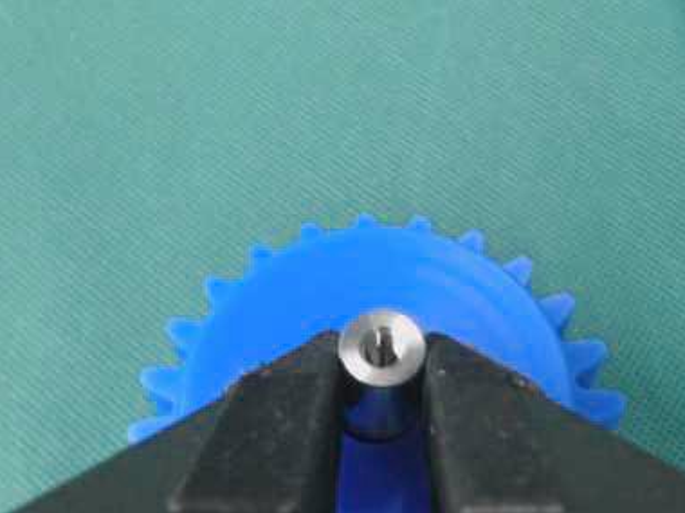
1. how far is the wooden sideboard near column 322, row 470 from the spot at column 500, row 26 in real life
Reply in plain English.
I can't see the wooden sideboard here.
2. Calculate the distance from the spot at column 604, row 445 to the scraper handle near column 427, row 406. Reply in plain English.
There isn't a scraper handle in this view.
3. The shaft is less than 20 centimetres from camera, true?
Yes.
